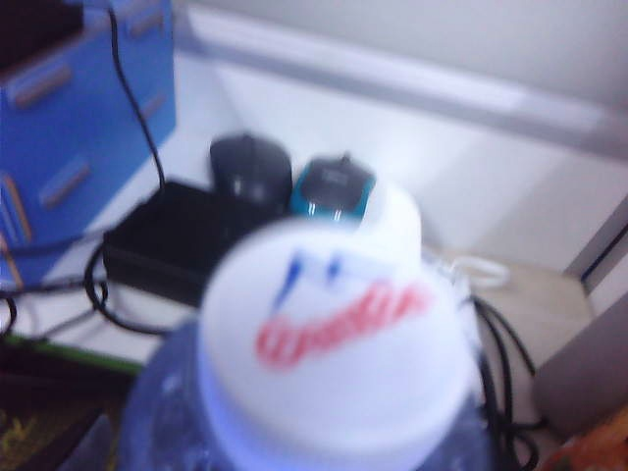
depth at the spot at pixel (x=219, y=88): 14.9 in
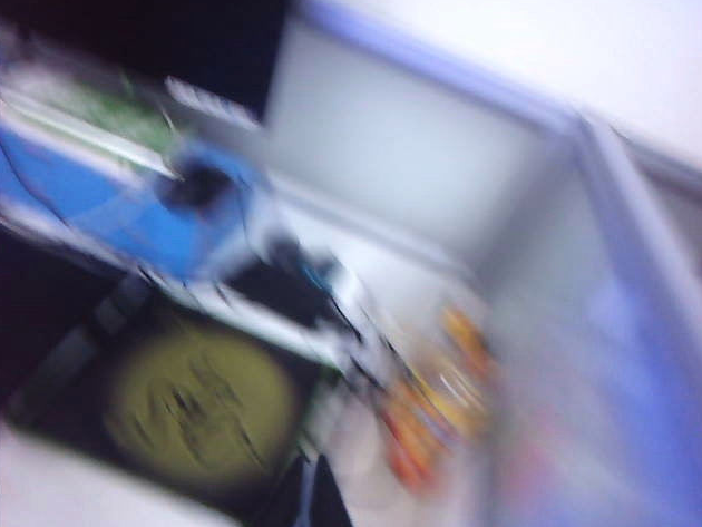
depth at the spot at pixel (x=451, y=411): 22.8 in
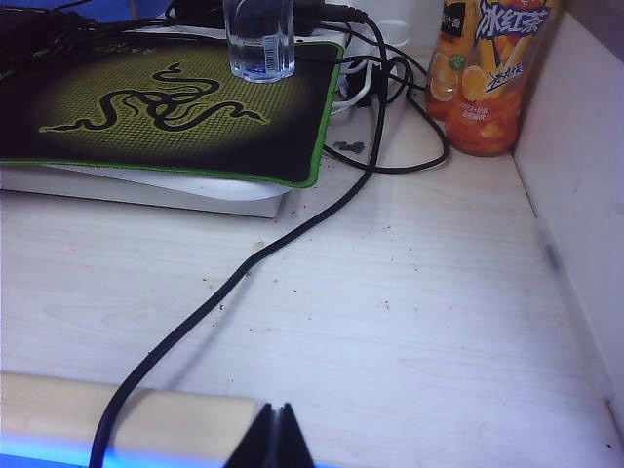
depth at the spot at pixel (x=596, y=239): 10.6 in
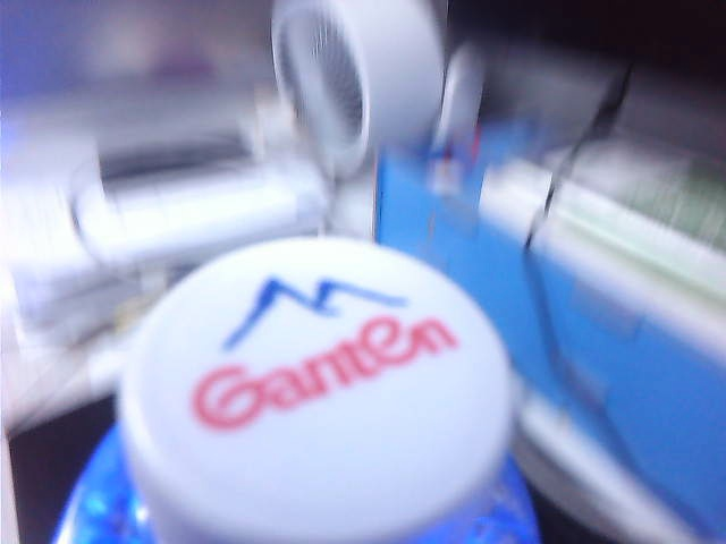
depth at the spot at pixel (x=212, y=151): 26.8 in
